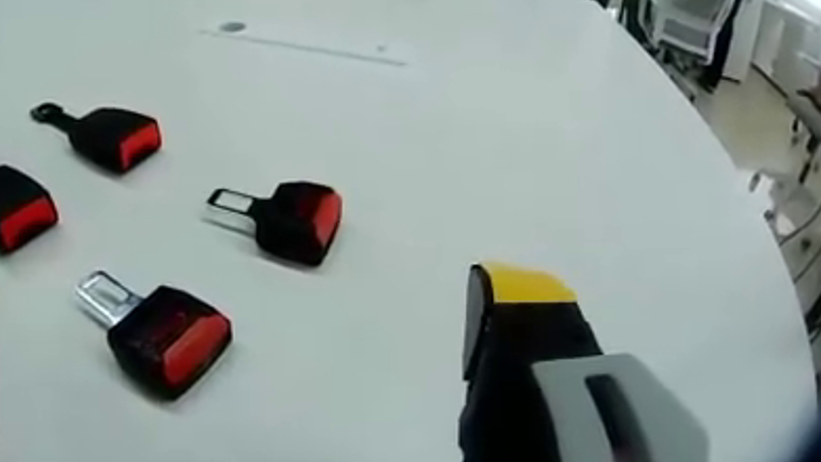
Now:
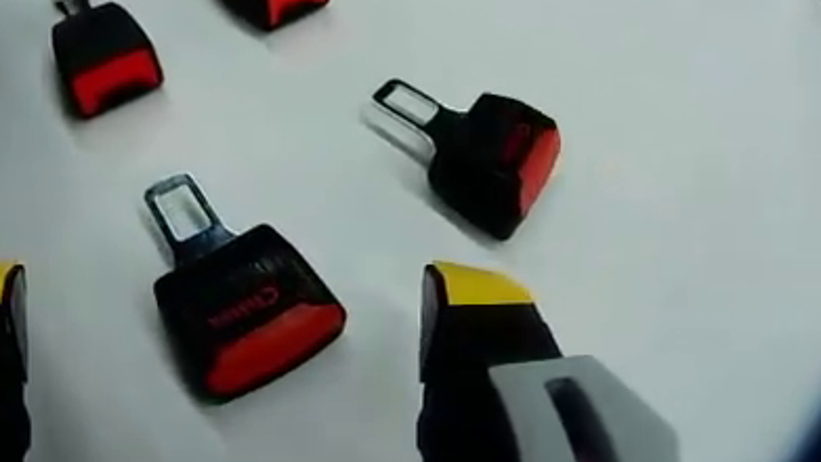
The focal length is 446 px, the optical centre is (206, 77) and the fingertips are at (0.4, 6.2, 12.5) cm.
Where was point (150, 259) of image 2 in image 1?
[90, 328]
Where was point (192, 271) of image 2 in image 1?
[127, 320]
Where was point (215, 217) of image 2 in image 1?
[128, 291]
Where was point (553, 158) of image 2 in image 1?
[338, 211]
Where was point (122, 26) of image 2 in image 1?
[20, 181]
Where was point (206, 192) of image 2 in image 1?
[117, 278]
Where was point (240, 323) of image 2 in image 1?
[170, 335]
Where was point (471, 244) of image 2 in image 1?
[297, 274]
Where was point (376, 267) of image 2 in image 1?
[239, 298]
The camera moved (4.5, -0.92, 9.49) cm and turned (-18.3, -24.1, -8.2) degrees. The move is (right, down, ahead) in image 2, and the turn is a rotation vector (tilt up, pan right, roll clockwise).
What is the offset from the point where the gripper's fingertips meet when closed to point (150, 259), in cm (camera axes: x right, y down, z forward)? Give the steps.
Match in image 1: (90, 328)
Lens distortion: too large to triangulate
Estimated depth ≈ 16.6 cm
Right of the camera ≈ -2.2 cm
Down from the camera ≈ 7.3 cm
From the fingertips = (right, down, depth) - fingertips = (-2.2, 7.3, 16.6) - (0.4, 6.2, 12.5) = (-2.6, 1.1, 4.1) cm
Would closing now pinch that exact spot? no
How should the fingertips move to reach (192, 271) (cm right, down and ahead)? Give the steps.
Match in image 1: (127, 320)
Lens distortion: too large to triangulate
Estimated depth ≈ 13.3 cm
Right of the camera ≈ -0.4 cm
Down from the camera ≈ 6.2 cm
From the fingertips = (right, down, depth) - fingertips = (-0.4, 6.2, 13.3) - (0.4, 6.2, 12.5) = (-0.8, 0.0, 0.8) cm
Would closing now pinch that exact spot? maybe
